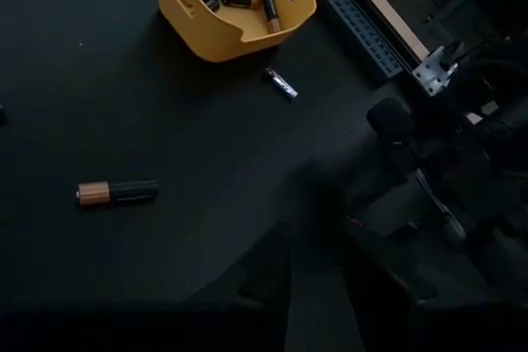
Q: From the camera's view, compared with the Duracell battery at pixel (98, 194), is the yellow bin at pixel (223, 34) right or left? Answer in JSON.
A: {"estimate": "right"}
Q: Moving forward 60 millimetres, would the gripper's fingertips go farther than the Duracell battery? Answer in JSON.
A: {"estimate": false}
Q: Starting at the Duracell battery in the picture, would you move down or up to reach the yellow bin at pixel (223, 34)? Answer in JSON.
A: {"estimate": "up"}
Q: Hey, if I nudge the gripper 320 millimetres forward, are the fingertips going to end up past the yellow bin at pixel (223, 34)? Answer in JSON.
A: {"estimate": true}
